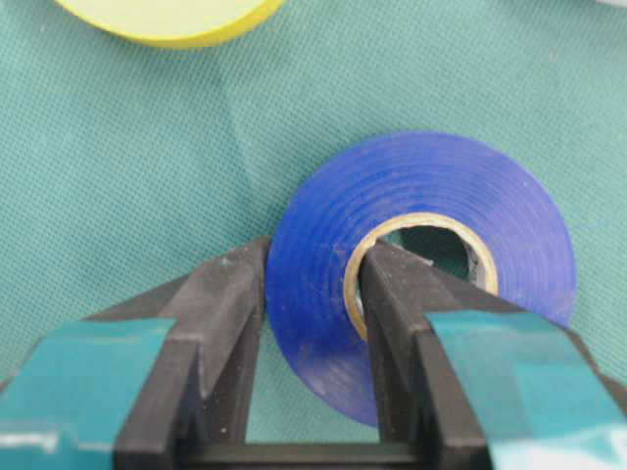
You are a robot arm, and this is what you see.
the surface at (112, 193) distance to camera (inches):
6.6
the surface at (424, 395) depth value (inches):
3.2
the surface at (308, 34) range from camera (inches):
6.4
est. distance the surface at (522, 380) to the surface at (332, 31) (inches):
4.4
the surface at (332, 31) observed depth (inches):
6.4
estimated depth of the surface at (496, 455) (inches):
2.6
